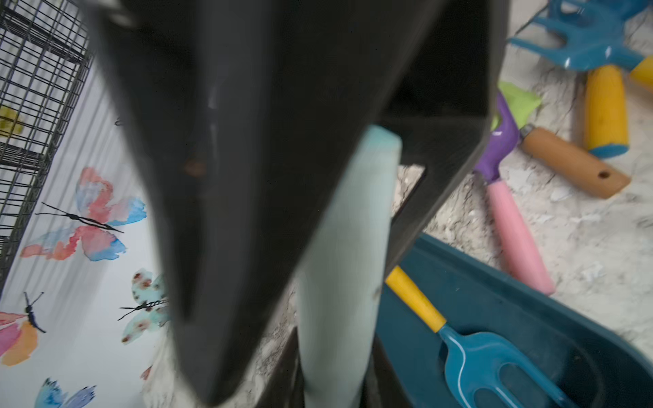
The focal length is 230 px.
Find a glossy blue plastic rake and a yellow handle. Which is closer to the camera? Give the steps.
Glossy blue plastic rake: pixel (479, 352), depth ≈ 21.6 cm
Yellow handle: pixel (402, 285), depth ≈ 25.3 cm
Comparison: 21.6 < 25.3
Closer: glossy blue plastic rake
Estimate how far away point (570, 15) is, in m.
0.237
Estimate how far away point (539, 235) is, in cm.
22.0
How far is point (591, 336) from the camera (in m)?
0.175
